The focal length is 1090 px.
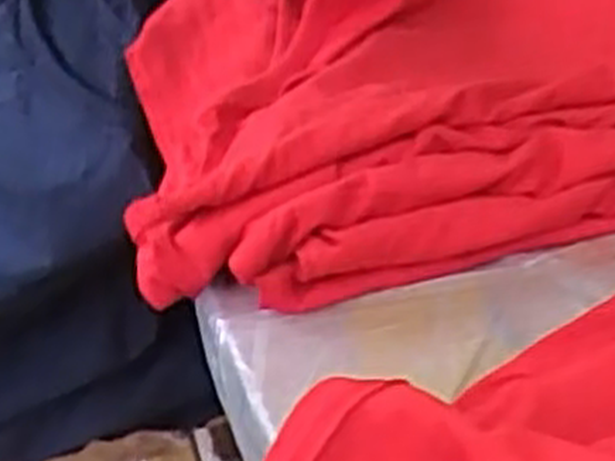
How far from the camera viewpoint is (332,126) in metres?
0.54

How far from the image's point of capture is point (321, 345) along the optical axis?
481mm

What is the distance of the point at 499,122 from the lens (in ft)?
1.75

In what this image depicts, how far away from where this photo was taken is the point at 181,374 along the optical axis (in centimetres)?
75.1

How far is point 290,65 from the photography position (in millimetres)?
646

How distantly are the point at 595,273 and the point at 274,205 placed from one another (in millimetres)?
154

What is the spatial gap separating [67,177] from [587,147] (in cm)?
31.2

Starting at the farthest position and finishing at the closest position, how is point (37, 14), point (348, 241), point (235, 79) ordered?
point (37, 14)
point (235, 79)
point (348, 241)

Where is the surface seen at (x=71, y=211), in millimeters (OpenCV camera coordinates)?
(-139, -12, 668)

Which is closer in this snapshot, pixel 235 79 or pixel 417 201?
pixel 417 201

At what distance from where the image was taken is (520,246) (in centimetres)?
51.7

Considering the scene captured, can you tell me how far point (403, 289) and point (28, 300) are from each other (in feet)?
1.02

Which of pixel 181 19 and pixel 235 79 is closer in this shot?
pixel 235 79

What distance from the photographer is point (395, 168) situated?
0.52 meters

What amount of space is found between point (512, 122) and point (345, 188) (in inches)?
3.75

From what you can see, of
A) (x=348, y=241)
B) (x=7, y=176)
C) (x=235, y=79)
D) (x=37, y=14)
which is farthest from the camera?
(x=37, y=14)

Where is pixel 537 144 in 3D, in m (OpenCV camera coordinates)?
(0.113, -0.042, 0.526)

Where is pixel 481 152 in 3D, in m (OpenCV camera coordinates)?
(0.086, -0.039, 0.530)

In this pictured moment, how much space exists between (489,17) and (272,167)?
0.24 metres

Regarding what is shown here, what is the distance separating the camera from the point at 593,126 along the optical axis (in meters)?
0.54

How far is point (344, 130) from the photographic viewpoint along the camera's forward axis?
1.750 feet

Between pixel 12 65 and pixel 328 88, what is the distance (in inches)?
9.03
